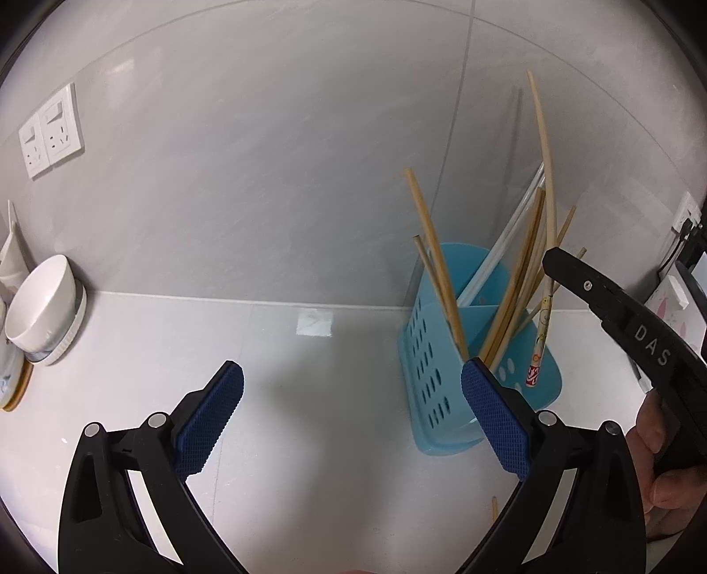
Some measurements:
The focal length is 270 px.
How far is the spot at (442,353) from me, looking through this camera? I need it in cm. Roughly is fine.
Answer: Roughly 18 centimetres.
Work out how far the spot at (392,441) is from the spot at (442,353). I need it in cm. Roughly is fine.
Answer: Roughly 12 centimetres.
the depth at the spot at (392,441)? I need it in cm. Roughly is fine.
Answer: Close to 23 centimetres.
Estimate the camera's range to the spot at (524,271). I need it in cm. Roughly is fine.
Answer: Its depth is about 18 centimetres.
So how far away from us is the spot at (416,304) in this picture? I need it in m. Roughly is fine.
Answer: Looks like 0.25 metres.
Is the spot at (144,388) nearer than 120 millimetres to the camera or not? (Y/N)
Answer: N
